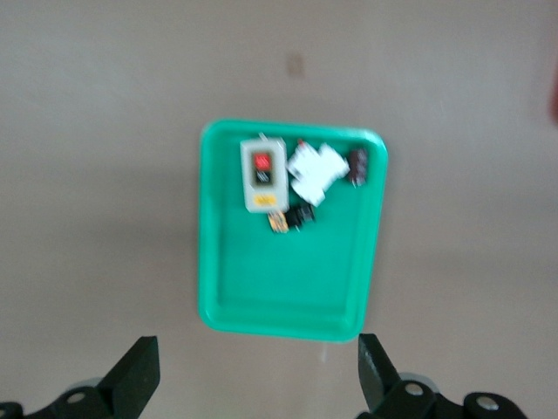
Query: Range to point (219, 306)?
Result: Roughly 56.4 cm.
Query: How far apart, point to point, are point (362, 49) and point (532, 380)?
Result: Roughly 61.0 cm.
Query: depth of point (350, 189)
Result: Roughly 50.8 cm.
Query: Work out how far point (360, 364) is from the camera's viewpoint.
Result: Roughly 14.4 cm.
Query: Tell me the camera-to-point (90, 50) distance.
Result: Roughly 48.1 cm.
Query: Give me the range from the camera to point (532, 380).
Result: Roughly 57.3 cm.
